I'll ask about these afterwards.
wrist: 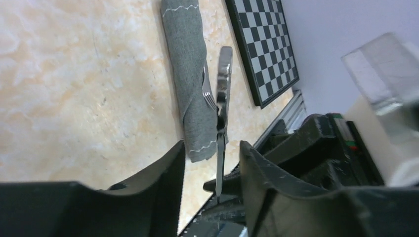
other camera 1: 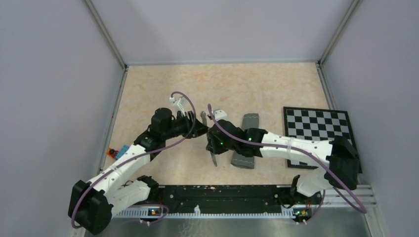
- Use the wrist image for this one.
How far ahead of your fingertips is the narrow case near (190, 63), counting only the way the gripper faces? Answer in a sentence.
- Along where the gripper points, the separation between its tips and the narrow case near (190, 63) is 20.5 centimetres.
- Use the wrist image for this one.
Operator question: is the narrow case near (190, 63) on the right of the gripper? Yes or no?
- No
